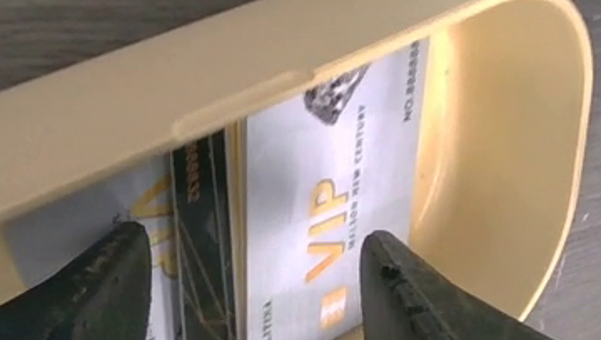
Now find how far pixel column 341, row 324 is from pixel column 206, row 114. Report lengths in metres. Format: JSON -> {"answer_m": 0.102}
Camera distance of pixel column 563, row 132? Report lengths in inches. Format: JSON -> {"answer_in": 6.9}
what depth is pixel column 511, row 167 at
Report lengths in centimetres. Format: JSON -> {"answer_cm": 19.1}
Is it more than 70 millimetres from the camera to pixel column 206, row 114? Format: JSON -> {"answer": true}
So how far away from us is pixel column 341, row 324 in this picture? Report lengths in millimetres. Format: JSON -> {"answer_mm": 191}
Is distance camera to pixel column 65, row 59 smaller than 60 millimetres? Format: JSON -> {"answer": false}
